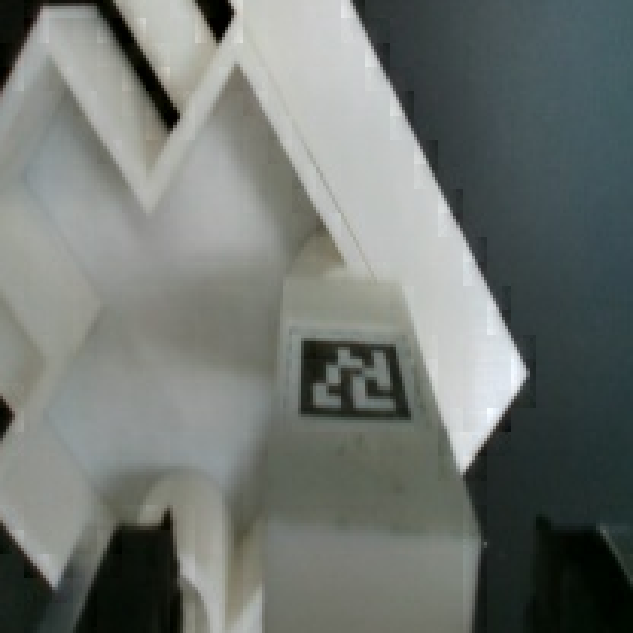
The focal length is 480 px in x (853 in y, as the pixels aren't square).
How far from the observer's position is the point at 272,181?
14.7cm

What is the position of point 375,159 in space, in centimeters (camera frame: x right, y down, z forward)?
(1.5, -2.2, 11.9)

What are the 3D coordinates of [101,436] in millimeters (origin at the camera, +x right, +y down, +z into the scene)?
(-71, 23, 162)

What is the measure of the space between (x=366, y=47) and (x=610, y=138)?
0.289 feet

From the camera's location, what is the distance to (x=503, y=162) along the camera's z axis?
150mm

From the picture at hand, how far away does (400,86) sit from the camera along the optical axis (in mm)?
144

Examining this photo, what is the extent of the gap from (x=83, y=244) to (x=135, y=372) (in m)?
0.03

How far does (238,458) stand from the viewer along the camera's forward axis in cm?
16.5

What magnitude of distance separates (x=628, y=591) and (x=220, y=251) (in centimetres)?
11.5

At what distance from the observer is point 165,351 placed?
0.514ft

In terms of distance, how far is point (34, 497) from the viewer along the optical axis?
14.4cm

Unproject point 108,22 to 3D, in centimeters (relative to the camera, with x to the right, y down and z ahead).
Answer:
(-6.0, -4.8, 14.0)

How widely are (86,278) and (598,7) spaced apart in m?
0.16

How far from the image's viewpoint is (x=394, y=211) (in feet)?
0.40

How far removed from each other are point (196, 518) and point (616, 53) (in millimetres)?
152

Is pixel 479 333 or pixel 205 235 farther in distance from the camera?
pixel 205 235

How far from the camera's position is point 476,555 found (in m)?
0.07

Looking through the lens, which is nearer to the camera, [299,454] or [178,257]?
[299,454]

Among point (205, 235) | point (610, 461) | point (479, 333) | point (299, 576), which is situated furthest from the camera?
point (610, 461)

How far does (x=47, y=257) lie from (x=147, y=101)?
38mm

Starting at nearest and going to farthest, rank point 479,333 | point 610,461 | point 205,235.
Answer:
point 479,333
point 205,235
point 610,461

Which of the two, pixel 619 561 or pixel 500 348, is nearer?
pixel 619 561

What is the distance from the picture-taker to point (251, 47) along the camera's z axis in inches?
4.47
